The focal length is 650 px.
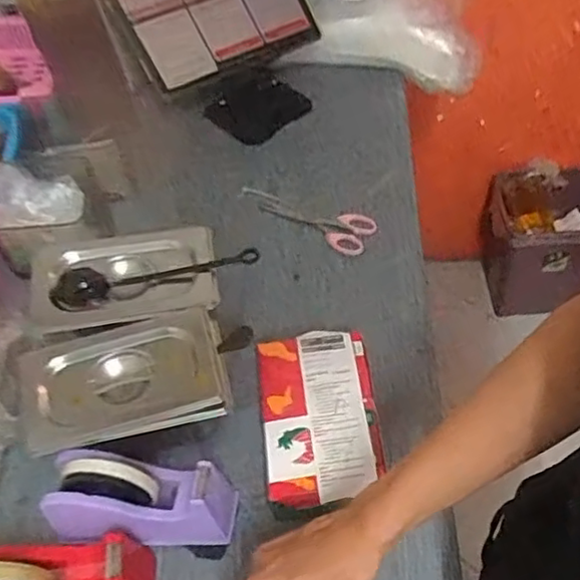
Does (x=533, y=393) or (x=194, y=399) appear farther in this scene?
(x=194, y=399)

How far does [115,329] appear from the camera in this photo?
0.686 m

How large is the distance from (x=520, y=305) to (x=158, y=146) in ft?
3.828

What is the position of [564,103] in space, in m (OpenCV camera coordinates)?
(0.618, -0.408, 1.470)

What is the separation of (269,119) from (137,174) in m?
0.213

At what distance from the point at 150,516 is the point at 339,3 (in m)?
0.849

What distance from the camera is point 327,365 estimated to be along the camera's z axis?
2.209ft

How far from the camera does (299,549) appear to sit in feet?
1.446

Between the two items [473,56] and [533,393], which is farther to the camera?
[473,56]

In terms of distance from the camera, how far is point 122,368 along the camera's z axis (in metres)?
0.653

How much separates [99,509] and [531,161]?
1.320 metres

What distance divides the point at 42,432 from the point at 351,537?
31.8 centimetres

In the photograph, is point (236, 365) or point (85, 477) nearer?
point (85, 477)

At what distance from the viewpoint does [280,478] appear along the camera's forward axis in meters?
0.602

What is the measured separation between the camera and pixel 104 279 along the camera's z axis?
2.400 ft

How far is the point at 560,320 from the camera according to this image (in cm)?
43.0

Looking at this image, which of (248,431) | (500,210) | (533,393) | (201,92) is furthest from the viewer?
(500,210)

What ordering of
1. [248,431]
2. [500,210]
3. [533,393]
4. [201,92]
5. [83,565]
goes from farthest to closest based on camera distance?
[500,210] > [201,92] > [248,431] > [83,565] > [533,393]

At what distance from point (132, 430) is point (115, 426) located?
0.014 metres

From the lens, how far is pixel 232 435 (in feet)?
2.346

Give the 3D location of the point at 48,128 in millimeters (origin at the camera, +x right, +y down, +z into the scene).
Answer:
(-312, -201, 1023)

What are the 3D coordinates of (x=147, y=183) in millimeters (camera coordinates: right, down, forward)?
(-177, -128, 953)

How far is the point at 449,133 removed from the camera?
1.537 m
